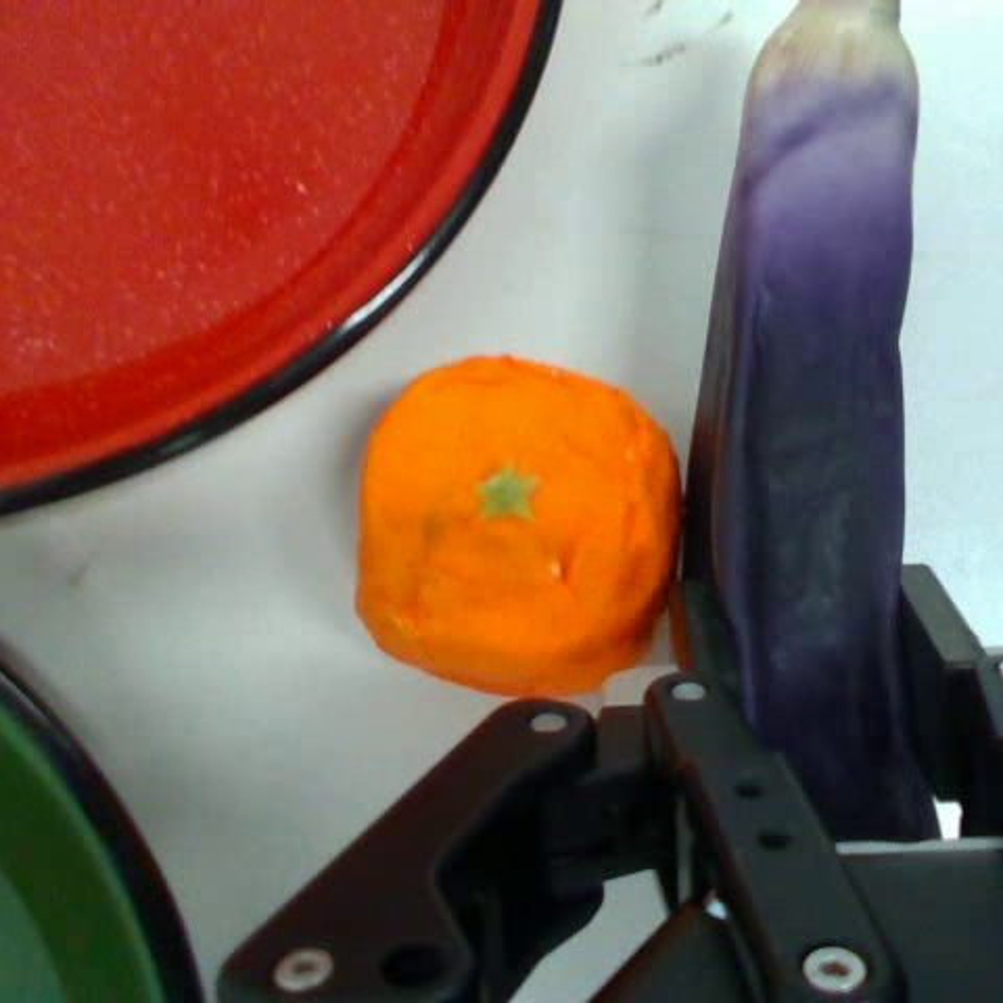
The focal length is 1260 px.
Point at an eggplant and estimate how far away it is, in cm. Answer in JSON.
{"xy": [815, 481], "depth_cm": 18.3}
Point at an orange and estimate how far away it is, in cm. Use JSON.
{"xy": [521, 525], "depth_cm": 19.4}
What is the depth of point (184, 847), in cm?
22.6
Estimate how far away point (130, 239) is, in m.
0.24
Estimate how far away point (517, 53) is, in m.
0.23
